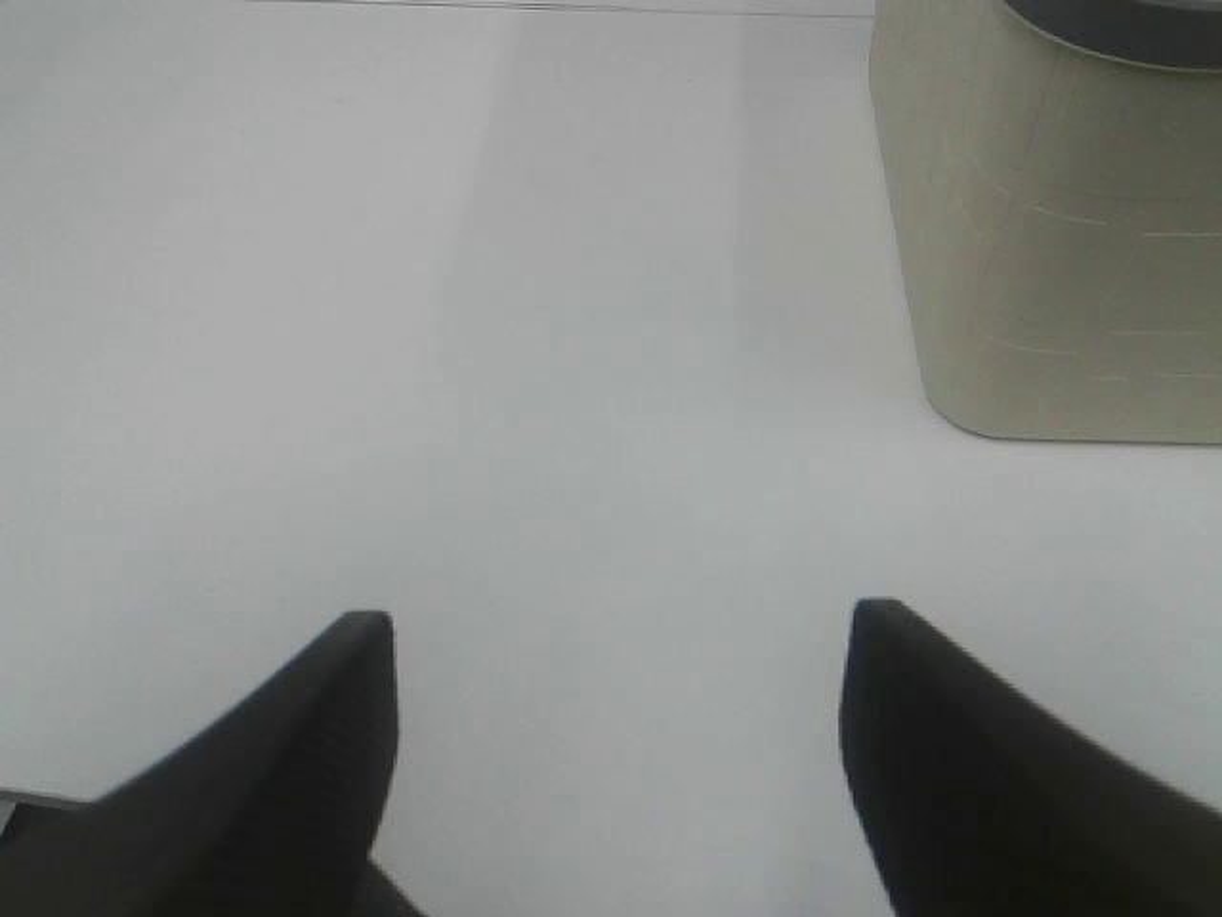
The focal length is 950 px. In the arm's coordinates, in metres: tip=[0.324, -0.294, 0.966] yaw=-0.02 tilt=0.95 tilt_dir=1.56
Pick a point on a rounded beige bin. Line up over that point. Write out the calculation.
Rounded beige bin: at (1051, 230)
Spot straight below the gripper: below the picture
Error right in the picture ~ 0.152 m
Error up in the picture ~ 0.194 m
Picture right, in the arm's axes = (cos(yaw), sin(yaw)) = (cos(-0.02), sin(-0.02)) = (1.000, -0.020)
Picture up, in the arm's axes = (-sin(yaw), cos(yaw)) = (0.020, 1.000)
Move = error right * picture right + error up * picture up = 0.152 * (1.000, -0.020) + 0.194 * (0.020, 1.000) = (0.156, 0.191) m
Target = tip + move = (0.324, -0.294) + (0.156, 0.191) = (0.480, -0.103) m
Length of the move = sqrt(0.156**2 + 0.191**2) = 0.247 m
Lined up to begin with (within 0.02 m)? 0.247 >= 0.02, so no
